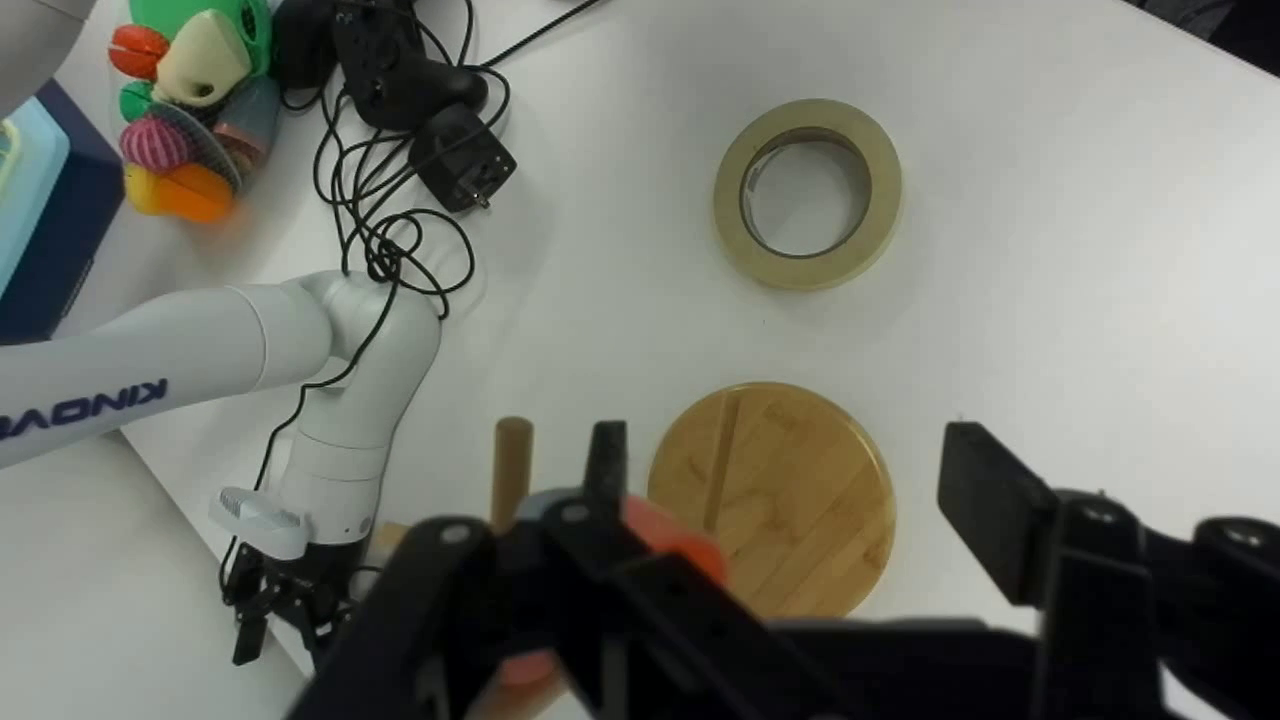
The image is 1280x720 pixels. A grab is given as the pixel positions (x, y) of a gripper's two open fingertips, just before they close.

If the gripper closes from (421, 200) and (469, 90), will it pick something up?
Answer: Yes

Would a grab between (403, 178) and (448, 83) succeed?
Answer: No

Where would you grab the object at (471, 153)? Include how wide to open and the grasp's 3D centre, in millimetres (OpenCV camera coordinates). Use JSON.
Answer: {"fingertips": [[431, 203], [484, 107]], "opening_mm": 79, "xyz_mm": [-134, -149, 533]}

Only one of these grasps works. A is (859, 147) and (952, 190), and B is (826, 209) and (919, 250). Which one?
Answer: B

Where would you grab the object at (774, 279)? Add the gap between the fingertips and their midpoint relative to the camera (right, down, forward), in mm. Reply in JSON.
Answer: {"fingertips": [[831, 182], [903, 129]], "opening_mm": 51, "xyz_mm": [137, -125, 449]}

